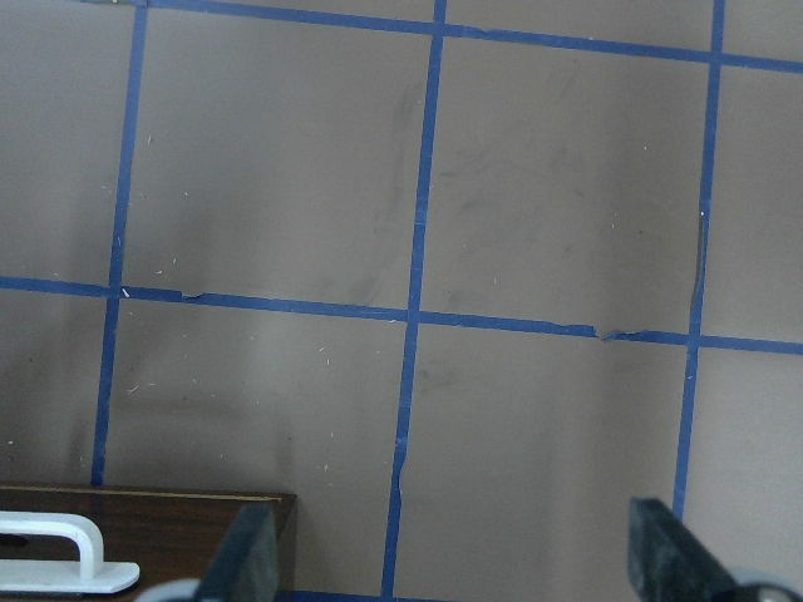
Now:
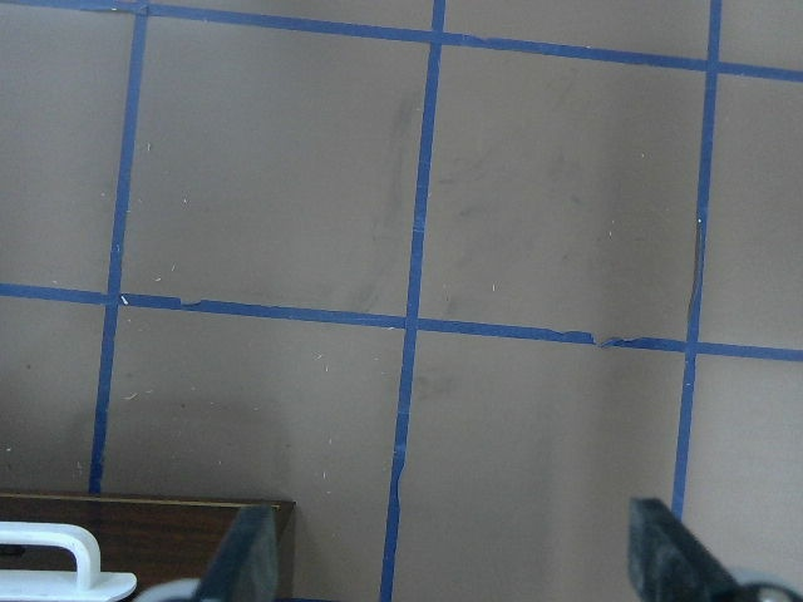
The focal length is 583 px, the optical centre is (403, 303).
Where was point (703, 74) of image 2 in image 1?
[706, 66]
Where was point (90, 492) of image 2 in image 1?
[92, 484]
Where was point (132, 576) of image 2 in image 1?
[135, 566]
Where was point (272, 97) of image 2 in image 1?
[273, 89]
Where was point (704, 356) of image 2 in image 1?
[706, 349]
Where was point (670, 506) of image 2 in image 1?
[672, 499]
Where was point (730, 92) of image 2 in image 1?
[734, 84]
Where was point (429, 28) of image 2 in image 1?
[430, 19]
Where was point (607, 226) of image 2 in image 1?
[609, 219]
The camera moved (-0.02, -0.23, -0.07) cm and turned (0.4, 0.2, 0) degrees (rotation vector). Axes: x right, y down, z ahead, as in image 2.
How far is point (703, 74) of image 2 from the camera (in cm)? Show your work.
Same point in image 1: (706, 66)
Lens distortion: small
Corrected for the turn = (706, 66) rotated by (-0.4, -0.2, 0) degrees = (703, 71)
Shift in y = 71 - 74 = -3 px, too small to triangulate
Depth: about 49.1 cm
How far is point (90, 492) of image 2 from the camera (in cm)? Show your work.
Same point in image 1: (92, 484)
Lens distortion: small
Corrected for the turn = (92, 484) rotated by (-0.4, -0.2, 0) degrees = (89, 489)
Shift in y = 489 - 492 = -3 px, too small to triangulate
Depth: about 46.9 cm
